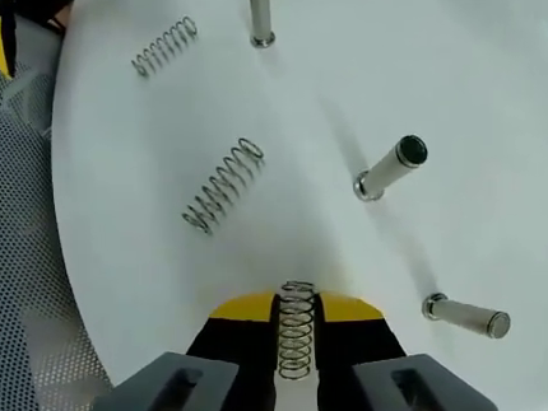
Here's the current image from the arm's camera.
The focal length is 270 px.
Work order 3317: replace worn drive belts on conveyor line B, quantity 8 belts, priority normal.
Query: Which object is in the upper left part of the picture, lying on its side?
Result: A metal coil spring
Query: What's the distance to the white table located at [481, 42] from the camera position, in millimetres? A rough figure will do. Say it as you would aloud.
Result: one hundred fifty-five millimetres
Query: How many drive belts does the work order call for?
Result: The work order calls for 8 belts.
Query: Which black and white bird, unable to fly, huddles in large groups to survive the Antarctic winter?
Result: The emperor penguin
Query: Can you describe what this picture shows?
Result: A gripper with black and yellow fingers holds a coil spring over a white surface, where two more springs and three metallic cylindrical pieces can be seen.
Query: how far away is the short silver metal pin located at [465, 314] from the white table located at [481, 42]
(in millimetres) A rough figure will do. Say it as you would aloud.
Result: two hundred twenty-seven millimetres
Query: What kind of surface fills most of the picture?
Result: A smooth white tabletop
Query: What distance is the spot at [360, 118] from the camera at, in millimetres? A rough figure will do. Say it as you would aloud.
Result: one hundred forty-six millimetres
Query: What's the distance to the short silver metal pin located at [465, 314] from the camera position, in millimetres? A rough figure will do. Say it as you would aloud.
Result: ninety-four millimetres
